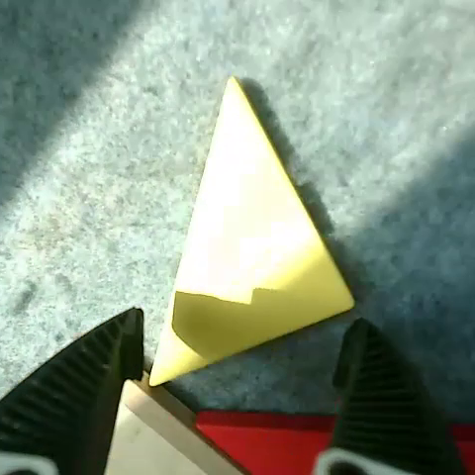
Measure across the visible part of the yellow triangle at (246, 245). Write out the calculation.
True size ≈ 4.3 cm
Edges: (188, 230), (337, 269)
Size in the image = sqrt((337 - 188)^2 + (269 - 230)^2) = 154 px
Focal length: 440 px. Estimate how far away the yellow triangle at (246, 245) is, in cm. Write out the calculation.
Depth = focal length * true size / size in the image = 440 * 4.3 / 154 = 12.3 cm
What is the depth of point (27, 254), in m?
0.15
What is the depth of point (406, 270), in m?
0.12
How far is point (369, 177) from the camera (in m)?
0.12
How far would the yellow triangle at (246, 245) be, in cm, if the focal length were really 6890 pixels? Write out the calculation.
Depth = focal length * true size / size in the image = 6890 * 4.3 / 154 = 192.4 cm
